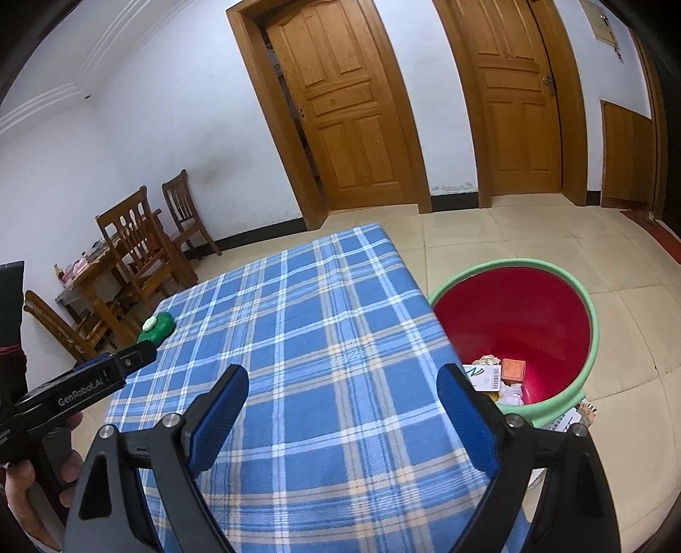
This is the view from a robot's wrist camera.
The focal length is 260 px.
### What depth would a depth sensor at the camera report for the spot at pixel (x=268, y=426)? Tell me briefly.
The spot at pixel (x=268, y=426) sits about 0.23 meters away.

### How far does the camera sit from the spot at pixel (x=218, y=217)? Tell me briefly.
2.16 meters from the camera.

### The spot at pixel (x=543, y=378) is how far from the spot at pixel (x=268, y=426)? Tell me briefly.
Around 0.46 meters, point to point.

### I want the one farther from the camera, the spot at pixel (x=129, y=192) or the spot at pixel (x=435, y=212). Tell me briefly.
The spot at pixel (x=129, y=192), I'd say.

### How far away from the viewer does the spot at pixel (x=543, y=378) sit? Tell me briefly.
Somewhere near 0.36 meters.

